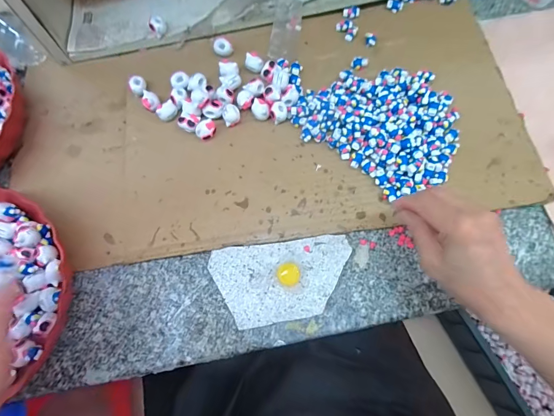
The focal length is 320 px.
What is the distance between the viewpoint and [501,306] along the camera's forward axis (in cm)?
25.0

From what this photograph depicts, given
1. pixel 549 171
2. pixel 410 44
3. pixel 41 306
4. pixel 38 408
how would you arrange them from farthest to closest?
pixel 38 408 → pixel 410 44 → pixel 549 171 → pixel 41 306

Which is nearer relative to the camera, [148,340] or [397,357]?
[148,340]

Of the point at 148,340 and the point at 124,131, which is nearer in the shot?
the point at 148,340

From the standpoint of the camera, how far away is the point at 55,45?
0.428 m

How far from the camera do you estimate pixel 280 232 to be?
366 millimetres

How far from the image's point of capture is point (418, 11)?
465 mm

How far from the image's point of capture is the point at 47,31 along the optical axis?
0.413m

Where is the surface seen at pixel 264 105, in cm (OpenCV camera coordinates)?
(-1.6, -13.0, 40.1)

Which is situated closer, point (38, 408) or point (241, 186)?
point (241, 186)

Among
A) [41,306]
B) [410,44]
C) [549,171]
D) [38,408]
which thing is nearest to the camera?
[41,306]

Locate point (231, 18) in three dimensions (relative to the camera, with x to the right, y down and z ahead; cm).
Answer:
(-6.5, -27.2, 45.2)

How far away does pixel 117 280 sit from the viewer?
0.370 m

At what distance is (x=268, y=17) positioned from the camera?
1.484 ft

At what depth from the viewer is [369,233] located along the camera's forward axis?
37.1 centimetres

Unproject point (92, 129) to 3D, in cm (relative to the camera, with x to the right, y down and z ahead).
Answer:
(-24.9, -10.5, 42.5)

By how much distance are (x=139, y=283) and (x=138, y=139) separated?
19.3 cm

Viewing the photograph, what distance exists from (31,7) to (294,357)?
56.3 centimetres

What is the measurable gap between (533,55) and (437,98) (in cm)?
18.0

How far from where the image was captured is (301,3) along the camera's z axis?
1.472ft

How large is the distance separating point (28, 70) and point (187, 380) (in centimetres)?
50.6

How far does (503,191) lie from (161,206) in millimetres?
409

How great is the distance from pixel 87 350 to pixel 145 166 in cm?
22.4
